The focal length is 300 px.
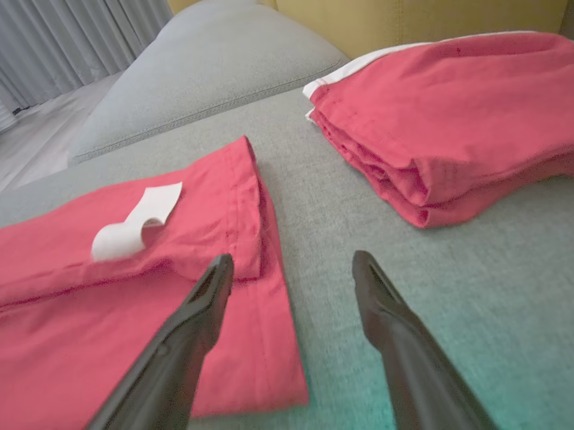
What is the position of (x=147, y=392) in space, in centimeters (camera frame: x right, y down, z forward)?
(-2.9, 3.7, 5.9)

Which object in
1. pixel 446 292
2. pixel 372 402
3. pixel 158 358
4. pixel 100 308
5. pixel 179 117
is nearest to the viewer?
pixel 158 358

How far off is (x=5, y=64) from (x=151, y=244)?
4.25 metres

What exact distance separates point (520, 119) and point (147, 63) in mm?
855

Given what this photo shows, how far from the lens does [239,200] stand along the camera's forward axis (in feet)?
0.50

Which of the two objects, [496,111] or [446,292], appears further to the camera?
[496,111]

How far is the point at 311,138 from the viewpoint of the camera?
22.3cm

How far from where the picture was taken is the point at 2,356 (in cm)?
13.0

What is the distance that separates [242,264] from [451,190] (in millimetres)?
97

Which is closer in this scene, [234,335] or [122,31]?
[234,335]

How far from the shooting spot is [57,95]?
3223mm

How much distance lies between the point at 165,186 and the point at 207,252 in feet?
0.23

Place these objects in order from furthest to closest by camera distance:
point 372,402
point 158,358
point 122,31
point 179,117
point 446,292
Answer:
point 122,31 > point 179,117 > point 446,292 > point 372,402 > point 158,358

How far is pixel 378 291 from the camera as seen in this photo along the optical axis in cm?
8.5

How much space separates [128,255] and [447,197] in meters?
0.15

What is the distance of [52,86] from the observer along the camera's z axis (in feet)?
10.41

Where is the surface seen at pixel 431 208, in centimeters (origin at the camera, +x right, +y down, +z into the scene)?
(6.5, -0.3, 13.2)

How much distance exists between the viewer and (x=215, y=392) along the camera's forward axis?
10.0cm

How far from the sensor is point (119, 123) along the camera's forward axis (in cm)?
51.6

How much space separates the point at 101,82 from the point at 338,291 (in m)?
3.72

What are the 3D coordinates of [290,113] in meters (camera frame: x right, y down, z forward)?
(0.003, -0.091, 0.272)

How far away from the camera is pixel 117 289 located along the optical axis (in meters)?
0.14

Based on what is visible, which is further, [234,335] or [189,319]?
[234,335]
